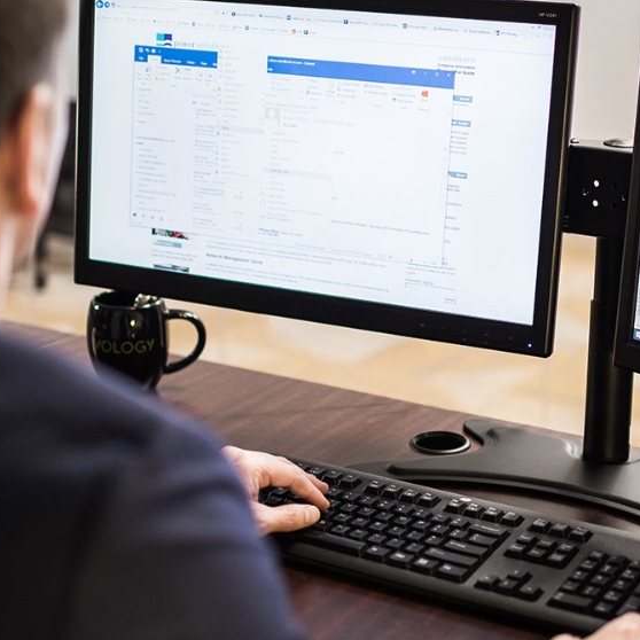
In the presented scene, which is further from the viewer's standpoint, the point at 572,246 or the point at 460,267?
the point at 572,246

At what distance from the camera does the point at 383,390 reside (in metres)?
3.92

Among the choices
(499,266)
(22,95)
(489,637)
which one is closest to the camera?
(22,95)

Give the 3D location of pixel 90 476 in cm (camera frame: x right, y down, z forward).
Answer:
(-11, 8, 61)

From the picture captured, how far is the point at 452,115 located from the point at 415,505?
44cm

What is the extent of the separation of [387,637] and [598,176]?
580 millimetres

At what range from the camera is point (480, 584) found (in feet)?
3.70

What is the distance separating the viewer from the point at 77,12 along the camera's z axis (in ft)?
5.30

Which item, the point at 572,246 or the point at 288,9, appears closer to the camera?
the point at 288,9

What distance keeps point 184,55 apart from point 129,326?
372 mm

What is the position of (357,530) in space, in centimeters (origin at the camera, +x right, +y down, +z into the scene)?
(4, 21, 123)

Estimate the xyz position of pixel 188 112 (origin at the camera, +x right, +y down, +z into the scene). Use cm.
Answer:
(-16, -26, 152)

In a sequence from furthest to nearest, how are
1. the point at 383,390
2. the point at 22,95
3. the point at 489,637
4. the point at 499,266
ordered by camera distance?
the point at 383,390 > the point at 499,266 > the point at 489,637 > the point at 22,95

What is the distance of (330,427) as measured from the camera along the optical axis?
1.57 metres

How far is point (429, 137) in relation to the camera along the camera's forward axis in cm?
138

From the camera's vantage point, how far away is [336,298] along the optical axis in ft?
4.91

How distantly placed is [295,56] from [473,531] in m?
0.59

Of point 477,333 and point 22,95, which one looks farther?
point 477,333

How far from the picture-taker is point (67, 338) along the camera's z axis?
6.16 ft

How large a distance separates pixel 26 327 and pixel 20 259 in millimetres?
1260

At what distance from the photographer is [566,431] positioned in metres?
1.55

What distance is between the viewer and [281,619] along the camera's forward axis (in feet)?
2.12

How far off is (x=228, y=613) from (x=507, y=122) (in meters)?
0.85
